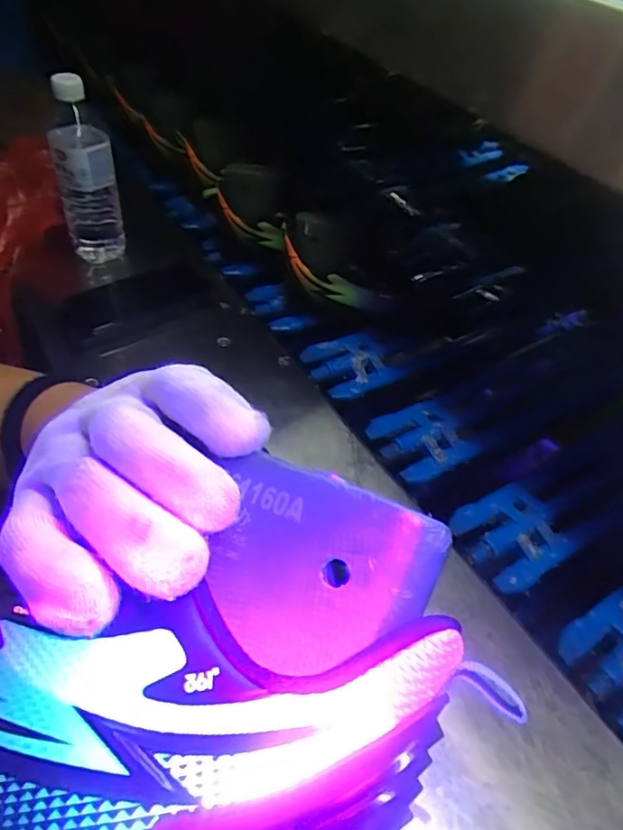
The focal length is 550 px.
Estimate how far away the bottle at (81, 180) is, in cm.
68.0
